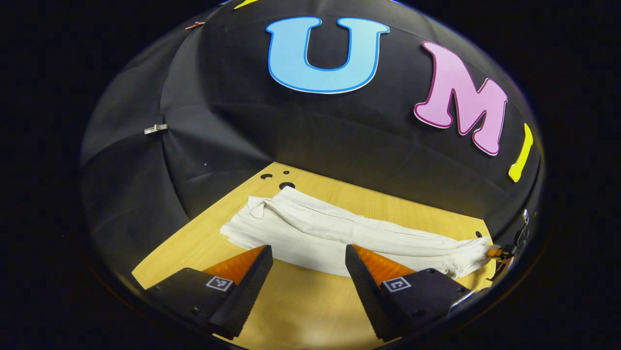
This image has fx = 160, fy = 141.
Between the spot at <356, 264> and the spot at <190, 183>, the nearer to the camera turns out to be the spot at <356, 264>.
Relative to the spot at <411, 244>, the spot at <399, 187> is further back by 16 cm.
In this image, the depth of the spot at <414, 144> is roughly 36 cm.
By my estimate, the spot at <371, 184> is 54 cm from the camera.
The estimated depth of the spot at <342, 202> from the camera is 49 cm.
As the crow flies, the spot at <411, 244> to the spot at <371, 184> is 28 cm.
